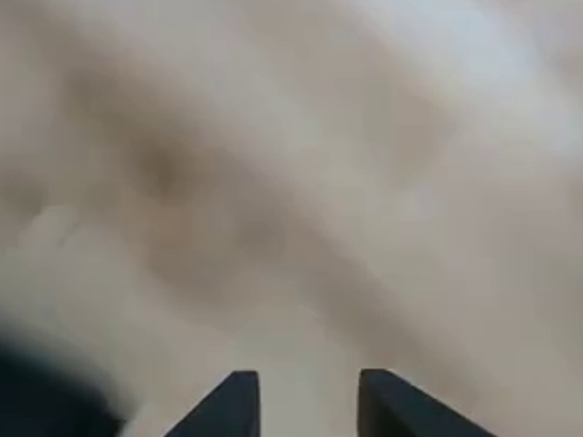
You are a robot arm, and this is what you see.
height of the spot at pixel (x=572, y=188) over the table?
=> It's 0.0 centimeters up.
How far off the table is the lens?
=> The camera is at 24.3 centimeters.
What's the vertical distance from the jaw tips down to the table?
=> I'd estimate 14.2 centimeters.
